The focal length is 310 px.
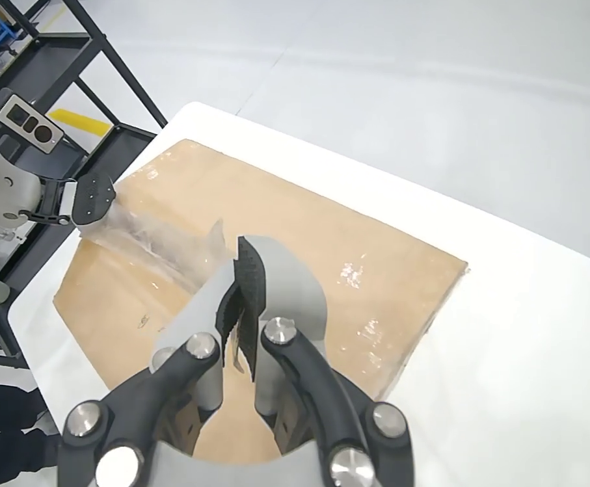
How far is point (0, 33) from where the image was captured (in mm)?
2668

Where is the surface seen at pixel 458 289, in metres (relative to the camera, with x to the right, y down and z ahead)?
(0.180, 0.054, 0.370)

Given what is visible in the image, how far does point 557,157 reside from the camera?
107.1 centimetres

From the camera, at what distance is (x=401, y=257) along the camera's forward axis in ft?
0.786

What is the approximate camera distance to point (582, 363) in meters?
0.317

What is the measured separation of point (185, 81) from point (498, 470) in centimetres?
199.5

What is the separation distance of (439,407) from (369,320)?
177mm

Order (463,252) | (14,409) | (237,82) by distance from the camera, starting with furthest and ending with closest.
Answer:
1. (237,82)
2. (14,409)
3. (463,252)

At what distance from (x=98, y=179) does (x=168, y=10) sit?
2645 mm

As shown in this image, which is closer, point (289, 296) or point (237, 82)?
point (289, 296)

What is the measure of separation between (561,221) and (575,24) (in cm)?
96.2

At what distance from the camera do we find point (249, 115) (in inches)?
57.82

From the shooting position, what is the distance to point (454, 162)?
1145 millimetres

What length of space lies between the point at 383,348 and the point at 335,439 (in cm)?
16.6

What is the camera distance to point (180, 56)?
185.4 cm

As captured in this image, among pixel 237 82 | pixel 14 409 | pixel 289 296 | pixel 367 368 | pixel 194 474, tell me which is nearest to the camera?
pixel 194 474

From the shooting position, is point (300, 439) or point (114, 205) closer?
point (300, 439)

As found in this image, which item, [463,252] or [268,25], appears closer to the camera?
[463,252]

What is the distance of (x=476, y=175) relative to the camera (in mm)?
1105

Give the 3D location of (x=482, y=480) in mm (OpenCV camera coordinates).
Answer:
(171, 217, 295)

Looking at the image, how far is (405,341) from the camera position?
0.217 meters

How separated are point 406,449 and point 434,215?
0.384 meters

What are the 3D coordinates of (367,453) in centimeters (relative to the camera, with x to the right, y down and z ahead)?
(1.4, 4.2, 6.4)
